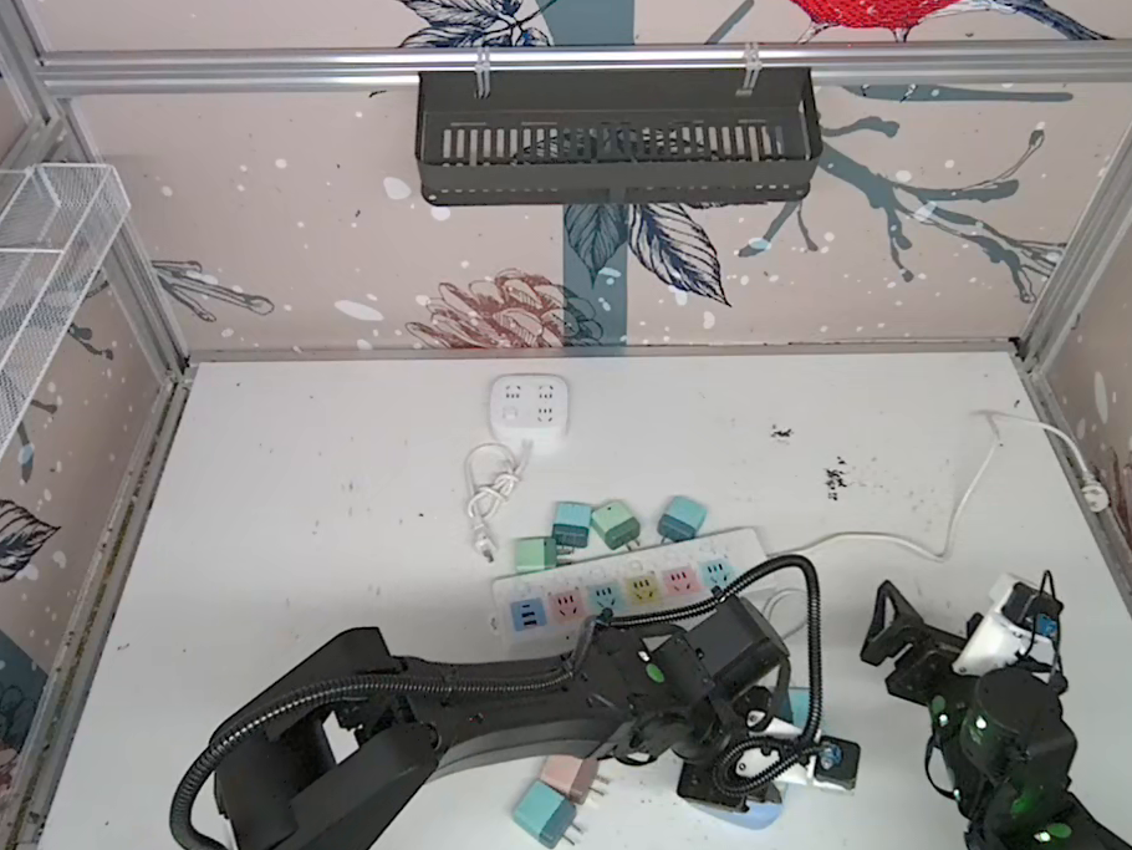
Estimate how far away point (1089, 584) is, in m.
1.007
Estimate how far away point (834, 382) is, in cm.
120.5
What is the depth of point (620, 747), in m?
0.620
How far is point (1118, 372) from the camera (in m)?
1.113
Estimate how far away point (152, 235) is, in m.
1.127
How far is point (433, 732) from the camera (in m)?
0.484
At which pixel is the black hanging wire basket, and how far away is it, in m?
(487, 138), 0.958 m
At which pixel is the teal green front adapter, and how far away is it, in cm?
(552, 818), 82.2 cm
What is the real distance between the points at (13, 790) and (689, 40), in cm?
104.4
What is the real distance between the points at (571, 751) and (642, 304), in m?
0.752
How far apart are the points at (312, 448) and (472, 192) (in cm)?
40.5
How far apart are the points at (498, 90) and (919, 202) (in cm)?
53.7
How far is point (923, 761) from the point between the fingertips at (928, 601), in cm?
14.5
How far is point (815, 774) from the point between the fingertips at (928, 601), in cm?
23.7
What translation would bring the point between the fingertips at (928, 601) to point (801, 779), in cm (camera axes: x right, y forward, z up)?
-15.7, -14.1, -11.2
